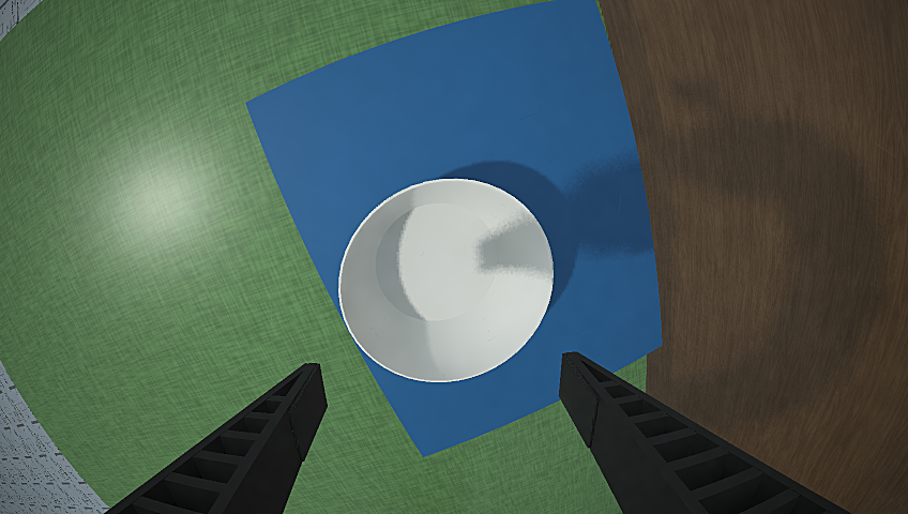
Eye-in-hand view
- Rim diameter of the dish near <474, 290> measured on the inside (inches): 4.5 inches
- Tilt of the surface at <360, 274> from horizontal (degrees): 61 deg
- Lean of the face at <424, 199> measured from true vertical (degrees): 34 deg
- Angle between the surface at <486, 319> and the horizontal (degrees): 59 deg
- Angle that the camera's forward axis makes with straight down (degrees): 21 deg
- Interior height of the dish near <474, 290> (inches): 1.7 inches
